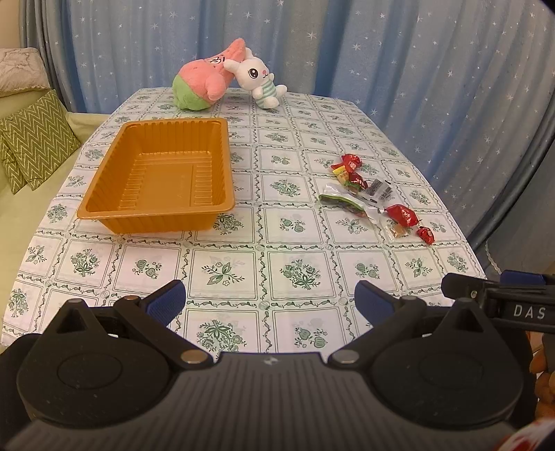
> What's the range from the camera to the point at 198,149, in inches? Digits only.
19.7
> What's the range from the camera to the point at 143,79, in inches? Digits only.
37.0
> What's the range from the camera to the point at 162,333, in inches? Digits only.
2.7
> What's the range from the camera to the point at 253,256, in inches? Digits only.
13.7
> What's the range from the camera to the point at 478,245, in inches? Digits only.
43.2
